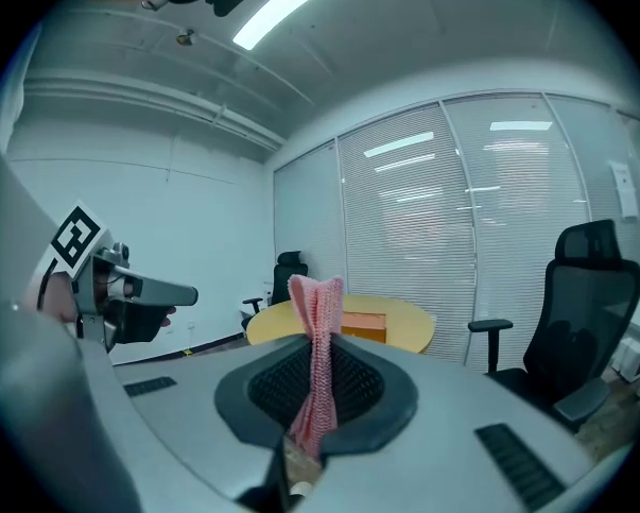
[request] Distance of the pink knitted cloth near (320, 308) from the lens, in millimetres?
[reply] 94 mm
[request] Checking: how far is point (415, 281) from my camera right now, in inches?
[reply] 46.0 in
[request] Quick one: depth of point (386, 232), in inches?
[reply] 51.5 in
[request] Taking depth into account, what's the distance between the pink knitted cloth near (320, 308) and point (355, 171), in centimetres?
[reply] 167.1 cm
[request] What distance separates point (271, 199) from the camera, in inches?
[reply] 89.8 in
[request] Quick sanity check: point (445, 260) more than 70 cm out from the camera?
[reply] Yes
